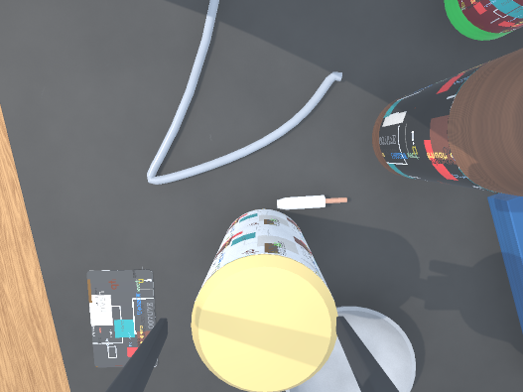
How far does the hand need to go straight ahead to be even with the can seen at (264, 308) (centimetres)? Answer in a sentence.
Measured along the approach axis, the fingertips are short of the can seen at (264, 308) by 1.0cm.

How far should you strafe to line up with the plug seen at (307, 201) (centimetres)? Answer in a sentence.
The off-center distance of the plug seen at (307, 201) from the gripper centerline is 4.2cm right.

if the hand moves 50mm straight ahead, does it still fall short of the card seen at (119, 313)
Yes.

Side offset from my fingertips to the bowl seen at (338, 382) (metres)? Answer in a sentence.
The lateral offset of the bowl seen at (338, 382) from the gripper fingertips is 0.071m right.

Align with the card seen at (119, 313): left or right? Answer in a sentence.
Compared with the jaws, the card seen at (119, 313) is off to the left.

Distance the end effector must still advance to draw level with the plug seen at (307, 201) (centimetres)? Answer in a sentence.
The along-axis distance from the fingertips to the plug seen at (307, 201) works out to 12.2cm.

